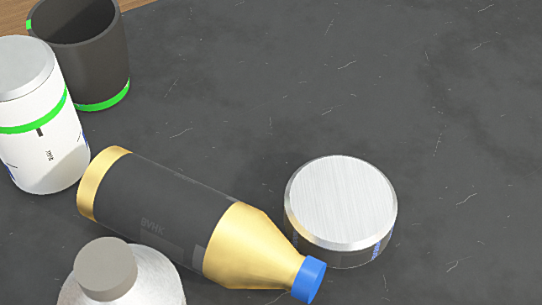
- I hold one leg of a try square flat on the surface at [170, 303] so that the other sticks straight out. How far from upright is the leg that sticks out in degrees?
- 52°
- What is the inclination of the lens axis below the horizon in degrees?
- 53°
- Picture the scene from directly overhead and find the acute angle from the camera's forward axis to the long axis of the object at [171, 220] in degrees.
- 62°
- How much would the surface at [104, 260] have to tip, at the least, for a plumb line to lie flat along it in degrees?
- 90°
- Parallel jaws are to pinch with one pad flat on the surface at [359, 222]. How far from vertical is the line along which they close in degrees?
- 0°
